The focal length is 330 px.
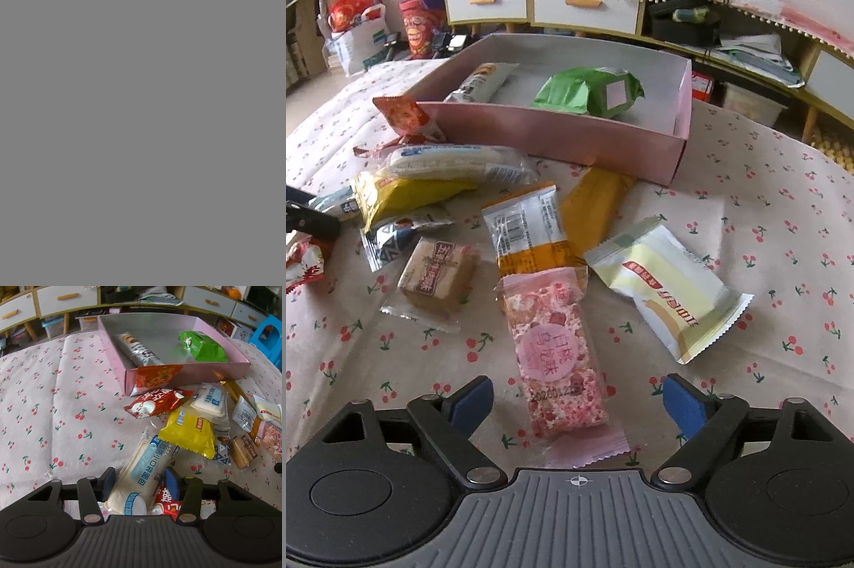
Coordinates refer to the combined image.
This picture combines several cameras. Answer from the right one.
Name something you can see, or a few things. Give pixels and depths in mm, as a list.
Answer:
- cream packet (666,288): 177 mm
- pink nougat bar (557,344): 144 mm
- brown cake (439,271): 171 mm
- orange-white sachet (531,231): 186 mm

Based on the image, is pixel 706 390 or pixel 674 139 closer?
pixel 706 390

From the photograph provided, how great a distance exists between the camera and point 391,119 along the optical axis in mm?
216

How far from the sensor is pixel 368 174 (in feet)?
0.649

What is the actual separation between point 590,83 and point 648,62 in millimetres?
161

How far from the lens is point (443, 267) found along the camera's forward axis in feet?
0.567

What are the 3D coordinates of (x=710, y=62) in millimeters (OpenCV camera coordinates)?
(420, -687, 761)

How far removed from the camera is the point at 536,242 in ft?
0.603

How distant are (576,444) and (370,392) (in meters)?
0.118

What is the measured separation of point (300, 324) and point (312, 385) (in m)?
0.049

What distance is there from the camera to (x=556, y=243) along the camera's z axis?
0.184 m

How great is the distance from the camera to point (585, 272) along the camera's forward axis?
0.604 ft

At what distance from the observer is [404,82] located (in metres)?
0.351

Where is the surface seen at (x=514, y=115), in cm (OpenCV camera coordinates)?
(-4.2, -12.5, 21.6)

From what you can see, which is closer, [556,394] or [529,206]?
[556,394]

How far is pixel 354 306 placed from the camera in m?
0.175

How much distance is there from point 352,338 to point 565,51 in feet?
1.217

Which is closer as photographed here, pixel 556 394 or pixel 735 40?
pixel 556 394
